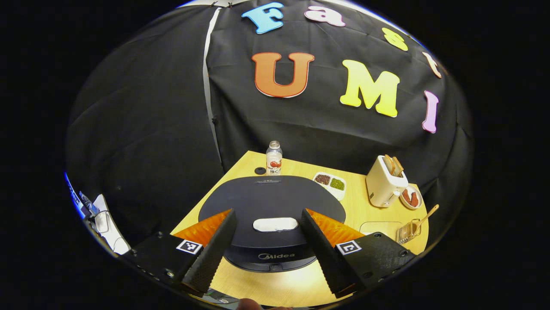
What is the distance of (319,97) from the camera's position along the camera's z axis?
0.59 meters

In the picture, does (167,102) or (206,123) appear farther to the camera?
(206,123)

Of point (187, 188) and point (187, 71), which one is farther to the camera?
point (187, 188)

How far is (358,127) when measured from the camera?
61.3 centimetres

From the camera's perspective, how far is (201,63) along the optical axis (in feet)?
1.69

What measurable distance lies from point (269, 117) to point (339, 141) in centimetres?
41.0

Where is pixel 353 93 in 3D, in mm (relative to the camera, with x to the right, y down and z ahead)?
(395, -359, 530)

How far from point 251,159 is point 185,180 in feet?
1.56

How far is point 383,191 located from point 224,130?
0.95 meters

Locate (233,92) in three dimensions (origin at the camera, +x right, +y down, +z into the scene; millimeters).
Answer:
(-239, -427, 688)

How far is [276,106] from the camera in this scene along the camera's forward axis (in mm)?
681

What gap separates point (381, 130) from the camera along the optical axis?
0.57m

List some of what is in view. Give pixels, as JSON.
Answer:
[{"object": "rice cooker", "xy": [271, 202]}]

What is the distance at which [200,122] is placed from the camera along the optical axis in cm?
71.8

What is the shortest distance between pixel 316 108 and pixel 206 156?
29.67 inches

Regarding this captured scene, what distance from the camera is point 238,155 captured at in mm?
943

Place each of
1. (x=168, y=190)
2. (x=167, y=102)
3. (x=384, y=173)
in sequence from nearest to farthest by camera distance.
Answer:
(x=384, y=173), (x=167, y=102), (x=168, y=190)

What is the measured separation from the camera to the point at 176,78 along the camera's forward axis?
0.45m
